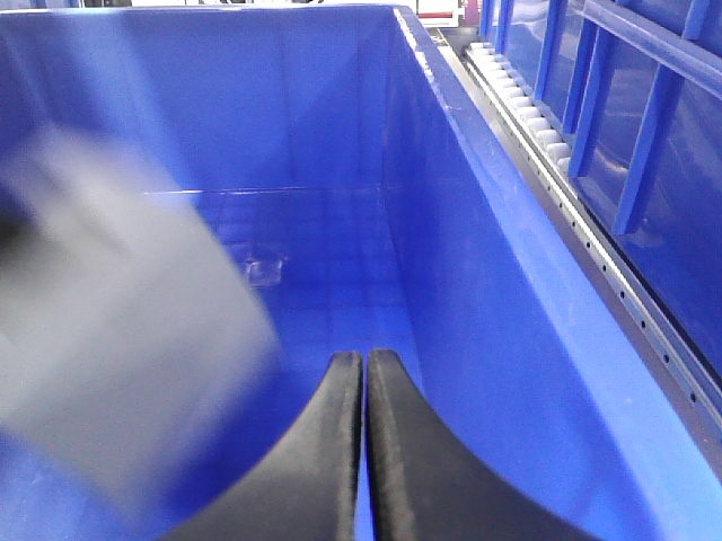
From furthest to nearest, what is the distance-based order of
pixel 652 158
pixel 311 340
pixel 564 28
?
pixel 564 28, pixel 652 158, pixel 311 340

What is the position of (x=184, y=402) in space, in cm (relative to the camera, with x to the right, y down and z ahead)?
(-7.7, 6.6, 24.6)

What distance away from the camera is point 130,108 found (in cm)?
49.9

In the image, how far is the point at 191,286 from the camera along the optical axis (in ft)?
0.696

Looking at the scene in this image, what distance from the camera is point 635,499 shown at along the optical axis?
0.393 ft

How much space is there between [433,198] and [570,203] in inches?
11.02

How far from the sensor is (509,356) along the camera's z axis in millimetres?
197

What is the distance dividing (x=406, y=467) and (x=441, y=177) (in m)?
0.233

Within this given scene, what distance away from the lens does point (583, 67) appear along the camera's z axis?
56.5 cm

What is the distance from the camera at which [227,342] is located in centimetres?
25.0

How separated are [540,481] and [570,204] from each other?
0.413 m

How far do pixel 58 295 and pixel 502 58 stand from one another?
0.804m

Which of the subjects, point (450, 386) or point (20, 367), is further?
point (450, 386)

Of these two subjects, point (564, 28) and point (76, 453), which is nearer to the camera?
point (76, 453)

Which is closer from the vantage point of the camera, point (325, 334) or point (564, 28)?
point (325, 334)

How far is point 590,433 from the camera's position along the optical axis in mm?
139

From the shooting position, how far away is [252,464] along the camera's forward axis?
0.994 feet

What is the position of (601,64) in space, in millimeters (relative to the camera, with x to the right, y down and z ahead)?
(210, -164, 492)

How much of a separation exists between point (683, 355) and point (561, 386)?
0.925 ft

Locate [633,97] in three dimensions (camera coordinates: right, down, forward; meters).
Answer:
(0.216, -0.122, 0.446)

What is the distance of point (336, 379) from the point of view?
3.98 inches

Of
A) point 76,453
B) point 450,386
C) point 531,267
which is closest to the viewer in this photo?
point 531,267

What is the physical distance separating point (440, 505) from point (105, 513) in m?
0.275
